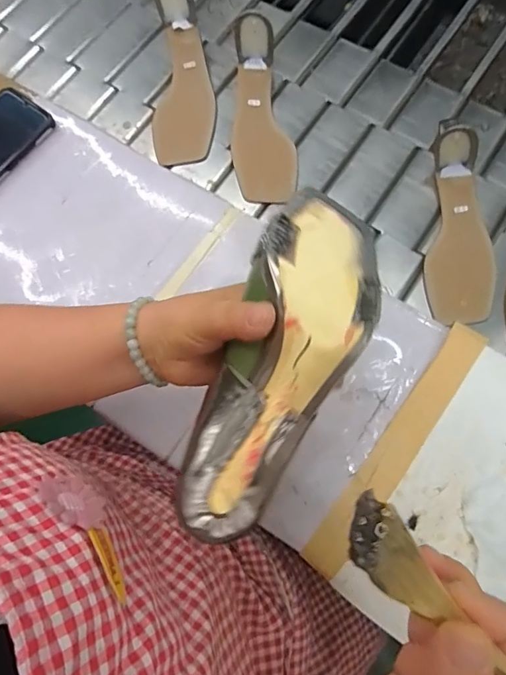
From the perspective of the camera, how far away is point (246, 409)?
0.880 feet

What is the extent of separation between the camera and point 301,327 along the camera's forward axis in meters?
0.26

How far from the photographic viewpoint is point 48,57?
0.64m

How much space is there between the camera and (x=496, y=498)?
37.1 centimetres

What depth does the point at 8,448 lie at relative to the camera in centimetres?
27.4

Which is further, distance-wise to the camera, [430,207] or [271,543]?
[430,207]

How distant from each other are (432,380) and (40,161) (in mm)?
467

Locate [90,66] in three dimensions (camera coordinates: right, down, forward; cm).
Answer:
(-20.9, -35.4, 62.4)

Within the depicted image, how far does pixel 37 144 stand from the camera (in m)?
0.53

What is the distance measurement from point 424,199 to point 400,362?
0.749ft

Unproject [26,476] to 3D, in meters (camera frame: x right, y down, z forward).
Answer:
(-0.119, 0.074, 0.254)

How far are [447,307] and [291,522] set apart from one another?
0.903 ft

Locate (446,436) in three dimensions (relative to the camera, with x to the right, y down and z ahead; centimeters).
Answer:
(17.2, 8.8, 39.2)

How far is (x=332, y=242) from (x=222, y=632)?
0.846ft

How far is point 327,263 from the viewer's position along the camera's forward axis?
0.908 feet

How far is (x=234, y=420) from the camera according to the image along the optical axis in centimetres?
26.8

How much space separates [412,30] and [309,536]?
0.92 meters

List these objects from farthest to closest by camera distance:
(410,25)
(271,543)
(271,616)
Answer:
(410,25) → (271,543) → (271,616)

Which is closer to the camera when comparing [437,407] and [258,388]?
[258,388]

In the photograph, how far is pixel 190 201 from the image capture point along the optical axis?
524mm

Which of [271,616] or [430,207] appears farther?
[430,207]

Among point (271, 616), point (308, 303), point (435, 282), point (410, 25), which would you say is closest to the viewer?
point (308, 303)

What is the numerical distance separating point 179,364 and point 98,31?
55.9 centimetres
